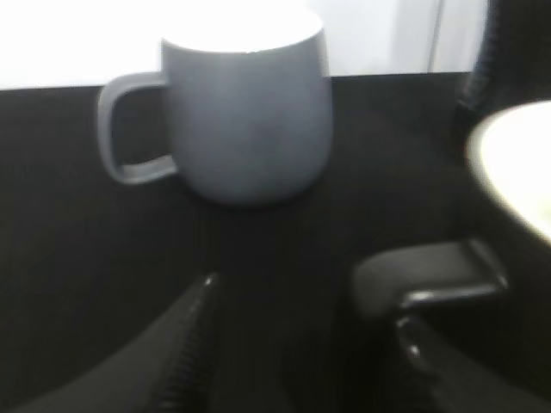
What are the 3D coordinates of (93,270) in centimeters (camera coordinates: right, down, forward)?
(-7.7, 3.3, 18.1)

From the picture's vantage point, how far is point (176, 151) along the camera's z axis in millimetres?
212

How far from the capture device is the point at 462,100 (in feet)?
0.819

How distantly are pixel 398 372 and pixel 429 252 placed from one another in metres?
0.027

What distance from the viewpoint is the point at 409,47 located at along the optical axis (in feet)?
1.136

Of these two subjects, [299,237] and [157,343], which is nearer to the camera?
[157,343]

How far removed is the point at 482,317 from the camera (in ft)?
0.296

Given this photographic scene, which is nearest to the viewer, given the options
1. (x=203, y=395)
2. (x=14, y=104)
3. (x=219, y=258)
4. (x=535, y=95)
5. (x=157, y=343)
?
(x=157, y=343)

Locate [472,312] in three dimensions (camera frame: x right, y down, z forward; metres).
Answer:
(0.041, 0.025, 0.089)

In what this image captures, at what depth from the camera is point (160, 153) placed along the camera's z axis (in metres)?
0.259

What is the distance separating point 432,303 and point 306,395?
65 millimetres

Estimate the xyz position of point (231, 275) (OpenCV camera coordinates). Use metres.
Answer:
(-0.018, 0.034, 0.175)

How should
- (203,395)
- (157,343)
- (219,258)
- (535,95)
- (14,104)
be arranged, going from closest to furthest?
1. (157,343)
2. (203,395)
3. (219,258)
4. (535,95)
5. (14,104)

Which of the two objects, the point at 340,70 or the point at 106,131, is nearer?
the point at 106,131

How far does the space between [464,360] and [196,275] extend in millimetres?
117

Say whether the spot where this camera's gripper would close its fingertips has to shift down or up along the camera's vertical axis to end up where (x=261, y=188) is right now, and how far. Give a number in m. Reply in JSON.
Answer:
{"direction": "up", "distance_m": 0.037}

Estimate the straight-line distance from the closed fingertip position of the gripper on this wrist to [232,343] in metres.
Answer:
0.038

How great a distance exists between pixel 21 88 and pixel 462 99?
34.0cm

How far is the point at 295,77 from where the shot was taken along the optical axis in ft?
0.604

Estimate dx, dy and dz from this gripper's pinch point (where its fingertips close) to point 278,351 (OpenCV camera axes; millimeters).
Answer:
(-2, 19, 25)

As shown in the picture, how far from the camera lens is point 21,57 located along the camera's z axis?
341mm

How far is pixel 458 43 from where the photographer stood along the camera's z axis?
0.346 metres

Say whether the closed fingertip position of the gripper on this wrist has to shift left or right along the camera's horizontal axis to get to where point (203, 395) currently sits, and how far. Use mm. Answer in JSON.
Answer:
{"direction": "left", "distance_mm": 22}

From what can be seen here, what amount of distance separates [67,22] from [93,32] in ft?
0.063

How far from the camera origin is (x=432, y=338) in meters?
0.087

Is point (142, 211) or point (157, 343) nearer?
point (157, 343)

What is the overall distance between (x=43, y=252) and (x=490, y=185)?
0.596 feet
